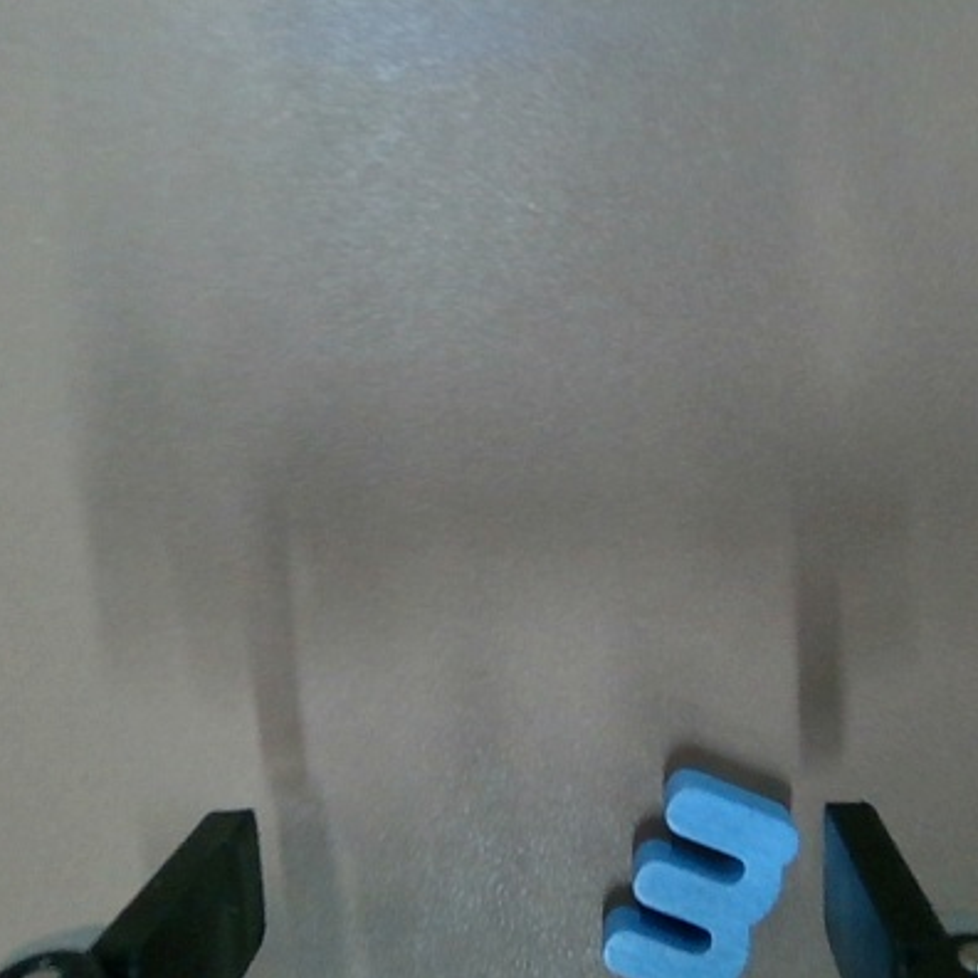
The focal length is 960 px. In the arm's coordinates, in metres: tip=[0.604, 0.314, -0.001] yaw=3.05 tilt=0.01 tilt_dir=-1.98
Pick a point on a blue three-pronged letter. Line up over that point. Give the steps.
Blue three-pronged letter: at (702, 873)
Where the gripper would land: (546, 809)
Offset right in the picture ~ 0.027 m
Offset up in the picture ~ -0.010 m
Picture right, in the arm's axes = (cos(yaw), sin(yaw)) = (cos(3.05), sin(3.05)) = (-0.996, 0.091)
Picture up, in the arm's axes = (-sin(yaw), cos(yaw)) = (-0.091, -0.996)
Move = offset right * picture right + offset up * picture up = 0.027 * (-0.996, 0.091) + (-0.010) * (-0.091, -0.996) = (-0.026, 0.012) m
Goal = tip + move = (0.604, 0.314) + (-0.026, 0.012) = (0.578, 0.326) m
Distance to move = sqrt((-0.026)**2 + 0.012**2) = 0.029 m
Lined up to begin with (within 0.02 m)? 0.029 >= 0.02, so no
